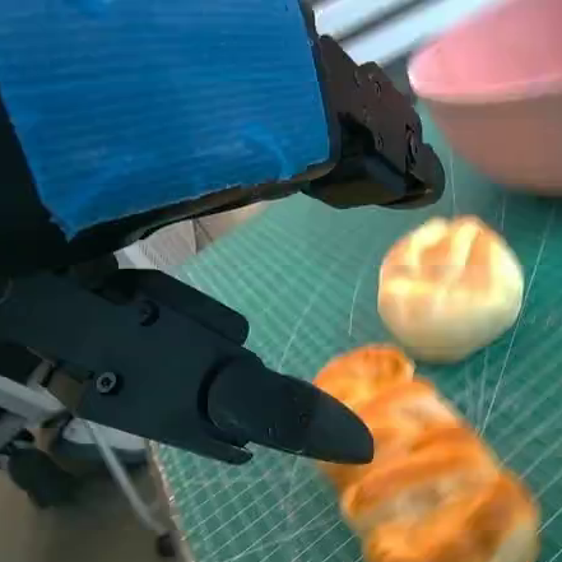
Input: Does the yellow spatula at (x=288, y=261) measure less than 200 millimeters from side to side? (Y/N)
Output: yellow spatula not visible
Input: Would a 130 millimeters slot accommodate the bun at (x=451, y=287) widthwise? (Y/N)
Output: Y
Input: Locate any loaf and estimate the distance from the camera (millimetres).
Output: (x=426, y=498), 165 millimeters
